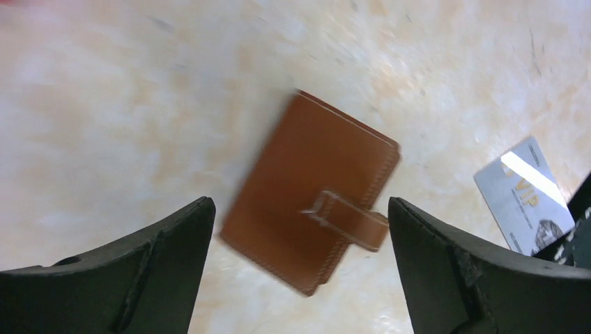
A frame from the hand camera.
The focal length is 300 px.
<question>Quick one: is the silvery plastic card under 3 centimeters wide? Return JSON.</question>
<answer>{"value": false}</answer>
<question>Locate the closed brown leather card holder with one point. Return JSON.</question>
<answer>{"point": [310, 191]}</answer>
